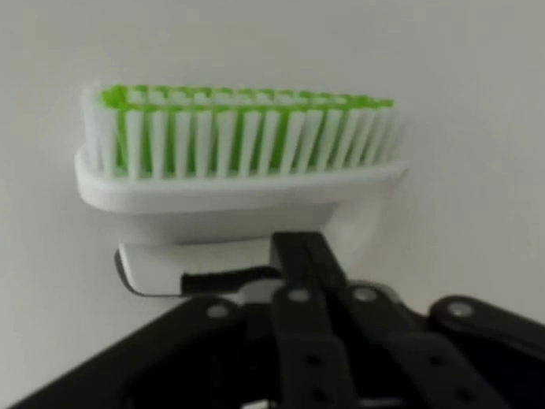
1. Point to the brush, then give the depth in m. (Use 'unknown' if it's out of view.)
(226,191), 0.165 metres
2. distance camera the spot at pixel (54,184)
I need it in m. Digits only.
0.181
